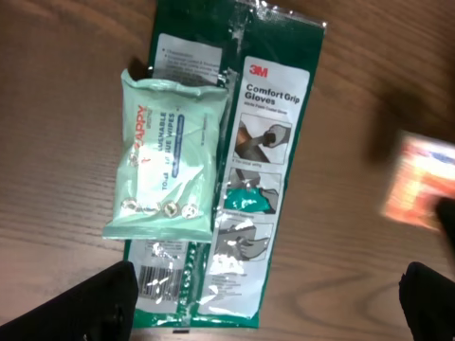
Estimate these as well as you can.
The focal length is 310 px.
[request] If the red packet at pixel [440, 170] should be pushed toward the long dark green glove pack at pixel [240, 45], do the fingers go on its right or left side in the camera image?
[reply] Right.
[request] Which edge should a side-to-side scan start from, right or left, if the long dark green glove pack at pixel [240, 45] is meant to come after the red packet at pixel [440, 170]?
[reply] Right.
